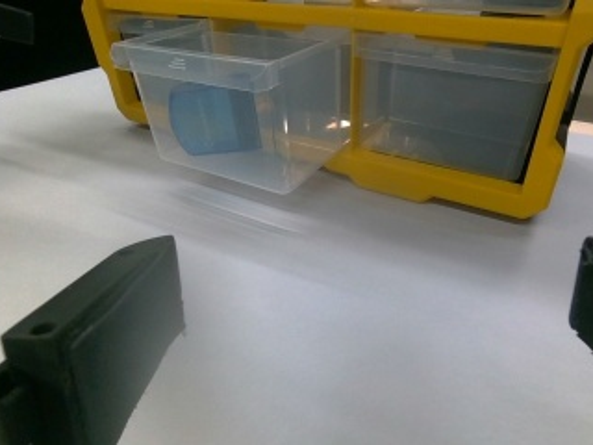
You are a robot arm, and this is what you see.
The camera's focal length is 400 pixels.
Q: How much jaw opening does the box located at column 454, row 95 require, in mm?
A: 110
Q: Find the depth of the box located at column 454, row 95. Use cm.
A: 24.9
